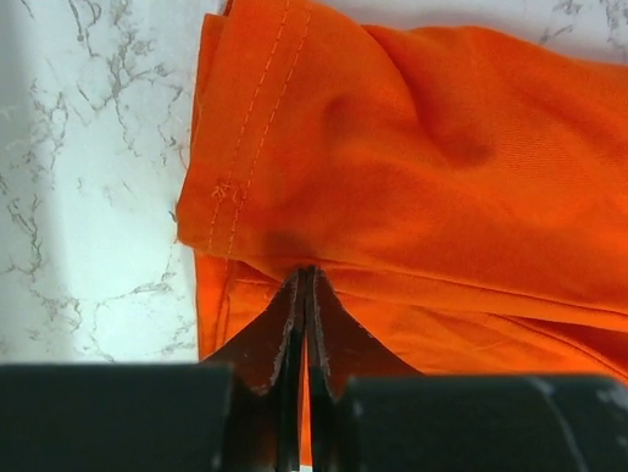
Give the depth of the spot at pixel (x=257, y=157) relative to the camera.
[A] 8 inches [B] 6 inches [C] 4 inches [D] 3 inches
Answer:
B
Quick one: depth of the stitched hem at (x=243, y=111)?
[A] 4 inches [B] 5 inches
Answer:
B
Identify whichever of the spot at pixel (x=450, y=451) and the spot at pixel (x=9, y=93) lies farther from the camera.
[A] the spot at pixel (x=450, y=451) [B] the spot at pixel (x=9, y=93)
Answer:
B
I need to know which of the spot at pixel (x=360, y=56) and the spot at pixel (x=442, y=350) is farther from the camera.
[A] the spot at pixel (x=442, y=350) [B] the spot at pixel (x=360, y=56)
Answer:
A
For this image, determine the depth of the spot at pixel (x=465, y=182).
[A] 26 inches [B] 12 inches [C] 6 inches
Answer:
C
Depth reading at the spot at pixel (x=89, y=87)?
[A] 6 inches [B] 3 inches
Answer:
A
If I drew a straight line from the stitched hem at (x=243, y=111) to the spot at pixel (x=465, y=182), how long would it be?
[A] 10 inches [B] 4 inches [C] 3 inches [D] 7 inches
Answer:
C
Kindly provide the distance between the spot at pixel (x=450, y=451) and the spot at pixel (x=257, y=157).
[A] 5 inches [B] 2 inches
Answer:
A
